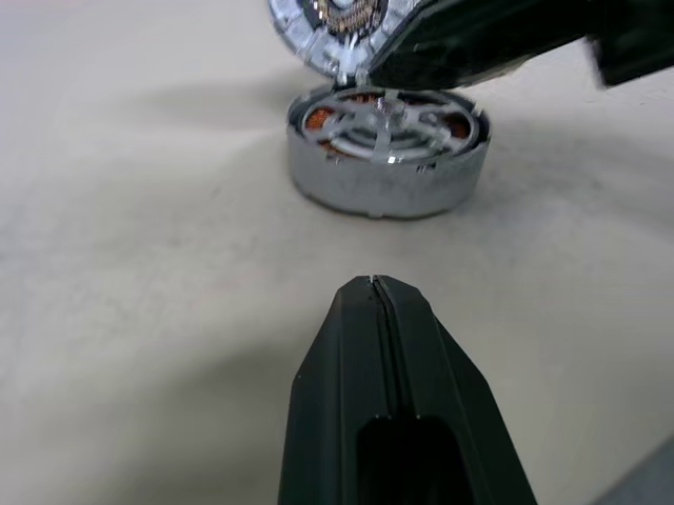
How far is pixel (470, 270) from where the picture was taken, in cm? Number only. 15.9
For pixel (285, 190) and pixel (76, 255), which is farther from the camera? pixel (285, 190)
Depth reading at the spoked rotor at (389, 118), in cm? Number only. 19.0
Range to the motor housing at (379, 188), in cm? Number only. 16.6
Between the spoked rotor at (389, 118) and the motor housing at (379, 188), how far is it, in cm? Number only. 4.4
